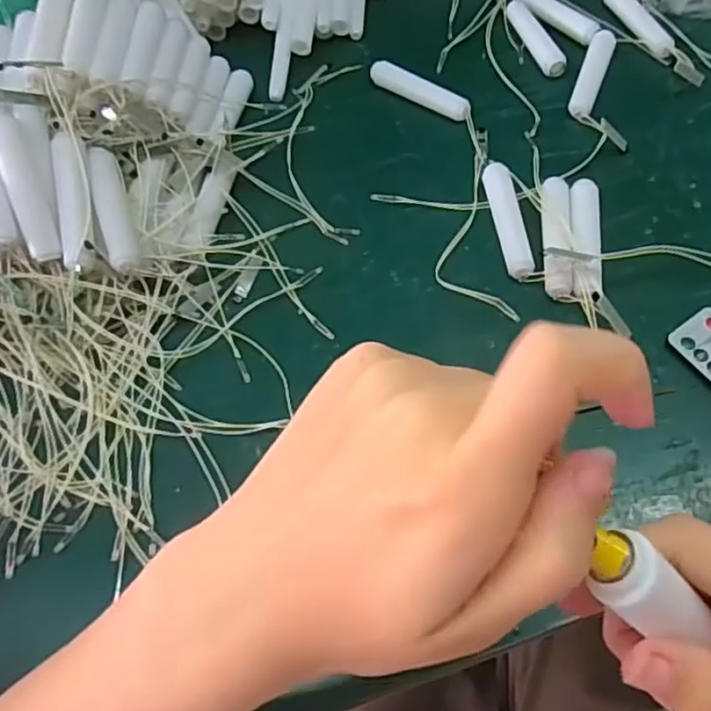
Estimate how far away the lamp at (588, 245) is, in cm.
41.8
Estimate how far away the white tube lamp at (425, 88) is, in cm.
51.0
